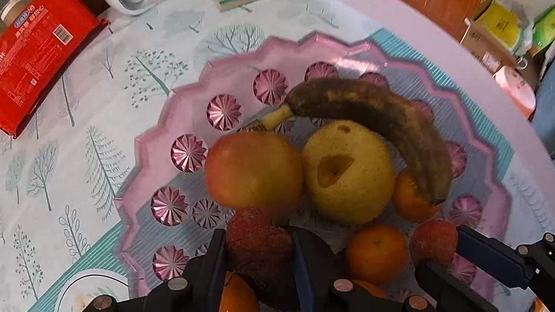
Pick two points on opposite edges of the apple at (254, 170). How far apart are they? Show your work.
Real size ≈ 6.1 cm
Opposite edges: (207, 156), (303, 185)
Size in pixels = √((303 - 207)² + (185 - 156)²) = 100 px
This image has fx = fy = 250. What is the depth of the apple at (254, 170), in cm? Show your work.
Depth = focal length · real size / size in pixels = 250 · 6.1 / 100 = 15.2 cm
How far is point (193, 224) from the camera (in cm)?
18.0
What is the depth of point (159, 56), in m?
0.296
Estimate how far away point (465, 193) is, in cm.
13.6
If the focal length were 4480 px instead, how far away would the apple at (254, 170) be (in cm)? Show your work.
Depth = focal length · real size / size in pixels = 4480 · 6.1 / 100 = 273.3 cm
